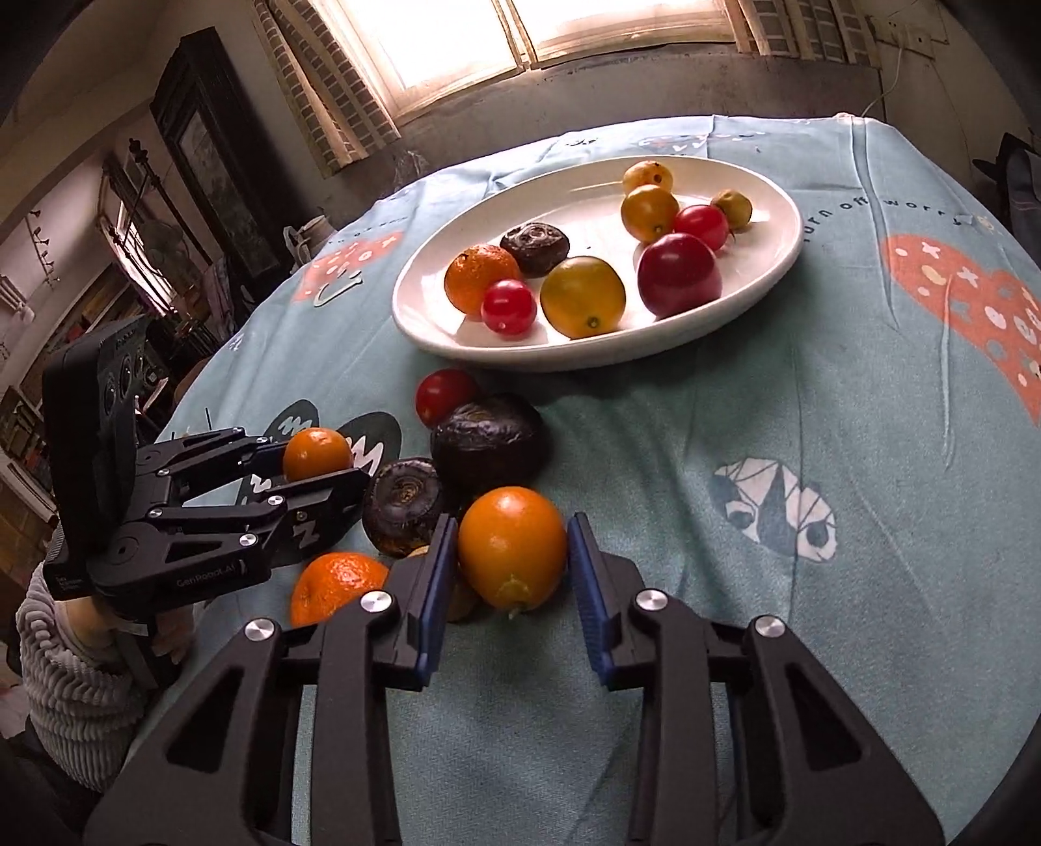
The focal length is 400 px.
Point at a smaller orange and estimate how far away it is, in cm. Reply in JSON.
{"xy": [482, 265], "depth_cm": 20.6}
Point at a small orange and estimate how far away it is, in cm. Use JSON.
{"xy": [334, 580], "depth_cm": 11.2}
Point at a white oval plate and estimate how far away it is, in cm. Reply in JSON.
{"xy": [580, 198], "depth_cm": 28.7}
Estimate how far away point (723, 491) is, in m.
0.11
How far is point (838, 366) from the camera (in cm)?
11.8
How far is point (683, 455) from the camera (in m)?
0.13
